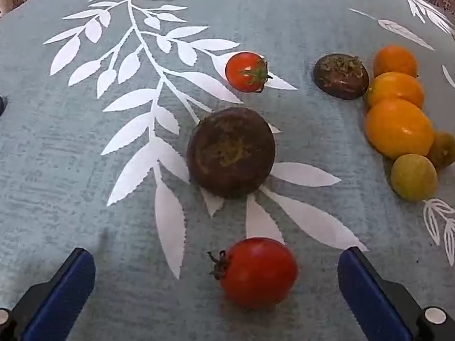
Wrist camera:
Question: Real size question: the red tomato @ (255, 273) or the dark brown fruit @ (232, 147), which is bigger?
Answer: dark brown fruit

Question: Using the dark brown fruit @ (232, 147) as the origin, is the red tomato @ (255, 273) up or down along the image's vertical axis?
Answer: down

